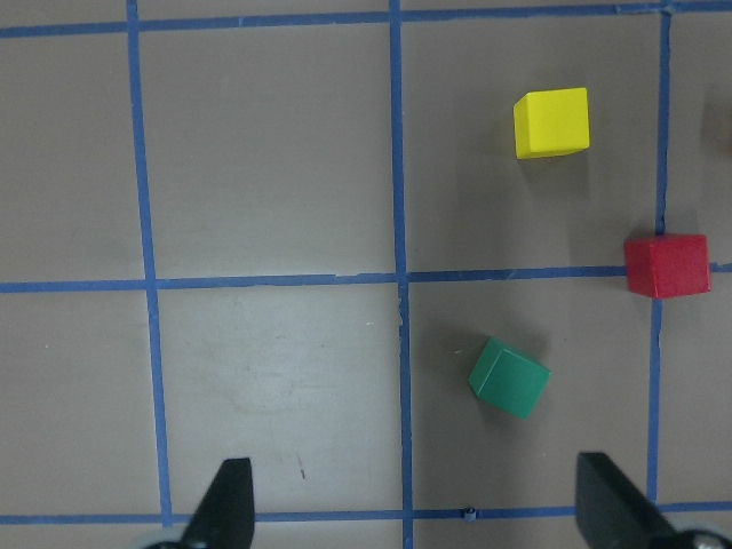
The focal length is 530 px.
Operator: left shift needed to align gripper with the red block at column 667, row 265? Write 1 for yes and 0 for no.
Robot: 0
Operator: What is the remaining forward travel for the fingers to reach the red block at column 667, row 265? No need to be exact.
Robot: 30 cm
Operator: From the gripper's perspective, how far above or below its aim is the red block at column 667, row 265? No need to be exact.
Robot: Up 3 cm
